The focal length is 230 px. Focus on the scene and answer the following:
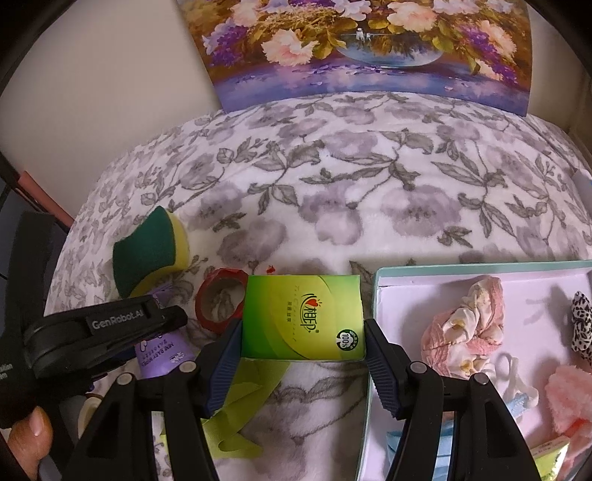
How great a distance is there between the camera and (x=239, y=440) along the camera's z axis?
0.11 m

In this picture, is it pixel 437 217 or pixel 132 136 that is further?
pixel 132 136

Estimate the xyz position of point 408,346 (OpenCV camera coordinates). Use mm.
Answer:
(77, 71, 131)

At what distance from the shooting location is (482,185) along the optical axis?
178mm

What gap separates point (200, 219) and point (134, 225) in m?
0.15

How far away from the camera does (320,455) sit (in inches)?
4.19

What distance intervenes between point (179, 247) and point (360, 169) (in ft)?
0.65

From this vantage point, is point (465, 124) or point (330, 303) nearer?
point (330, 303)

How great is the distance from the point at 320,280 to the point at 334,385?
79mm

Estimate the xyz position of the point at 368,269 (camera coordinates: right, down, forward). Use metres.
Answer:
(0.056, 0.022, 0.169)

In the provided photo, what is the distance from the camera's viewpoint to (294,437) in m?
0.12

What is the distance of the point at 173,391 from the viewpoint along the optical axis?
2.23 inches

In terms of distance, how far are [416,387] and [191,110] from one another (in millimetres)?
586

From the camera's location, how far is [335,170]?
0.751 ft

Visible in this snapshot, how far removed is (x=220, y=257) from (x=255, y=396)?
5.09 inches

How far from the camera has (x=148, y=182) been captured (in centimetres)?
34.2

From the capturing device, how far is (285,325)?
10.9 cm

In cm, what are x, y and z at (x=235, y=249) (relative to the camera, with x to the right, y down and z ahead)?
(-5.7, 0.8, 21.2)

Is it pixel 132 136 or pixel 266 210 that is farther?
pixel 132 136

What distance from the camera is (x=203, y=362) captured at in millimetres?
76

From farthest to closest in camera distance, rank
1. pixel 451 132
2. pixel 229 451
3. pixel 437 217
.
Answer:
1. pixel 451 132
2. pixel 437 217
3. pixel 229 451

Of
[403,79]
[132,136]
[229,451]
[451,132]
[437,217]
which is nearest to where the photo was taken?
[229,451]

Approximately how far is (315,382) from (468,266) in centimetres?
13.3
